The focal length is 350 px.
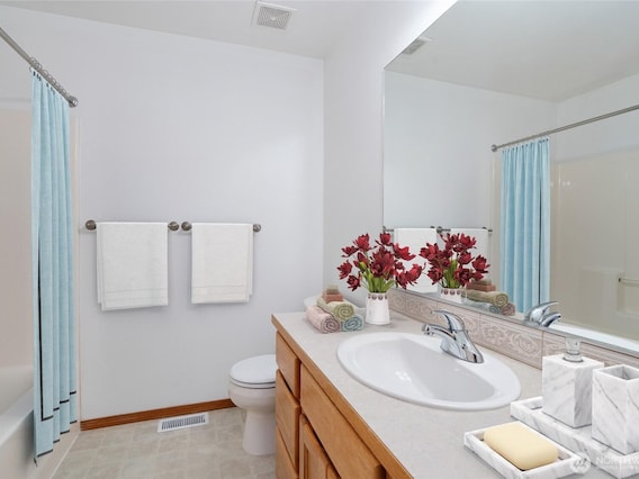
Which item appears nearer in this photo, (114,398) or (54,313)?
(54,313)

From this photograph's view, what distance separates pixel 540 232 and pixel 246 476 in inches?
64.7

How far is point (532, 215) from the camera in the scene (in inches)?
41.8

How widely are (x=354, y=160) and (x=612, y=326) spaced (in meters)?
1.45

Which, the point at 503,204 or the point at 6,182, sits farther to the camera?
the point at 6,182

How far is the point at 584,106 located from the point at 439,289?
2.42 feet

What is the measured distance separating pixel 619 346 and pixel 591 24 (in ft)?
2.64

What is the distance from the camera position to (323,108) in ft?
8.12

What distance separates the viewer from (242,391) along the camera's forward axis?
1.73 m

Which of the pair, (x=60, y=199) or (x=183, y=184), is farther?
(x=183, y=184)

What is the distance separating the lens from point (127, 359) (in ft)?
6.76

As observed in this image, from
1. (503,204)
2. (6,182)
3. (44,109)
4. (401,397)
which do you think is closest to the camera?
(401,397)

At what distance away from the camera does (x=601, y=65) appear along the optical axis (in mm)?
877

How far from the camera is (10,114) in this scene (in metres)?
1.83

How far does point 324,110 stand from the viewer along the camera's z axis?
2.46 metres

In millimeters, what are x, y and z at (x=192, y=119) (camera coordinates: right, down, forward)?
(-802, -758, 2176)

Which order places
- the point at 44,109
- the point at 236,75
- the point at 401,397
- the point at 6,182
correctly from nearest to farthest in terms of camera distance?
the point at 401,397
the point at 44,109
the point at 6,182
the point at 236,75

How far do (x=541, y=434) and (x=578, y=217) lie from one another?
58 centimetres

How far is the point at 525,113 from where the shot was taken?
1.06 m

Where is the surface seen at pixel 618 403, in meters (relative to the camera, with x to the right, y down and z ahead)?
(0.46, 0.25, 0.54)

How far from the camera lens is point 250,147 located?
7.53 ft

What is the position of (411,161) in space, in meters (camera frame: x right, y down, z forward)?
(0.41, -0.35, 1.57)

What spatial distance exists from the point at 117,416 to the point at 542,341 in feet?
7.40
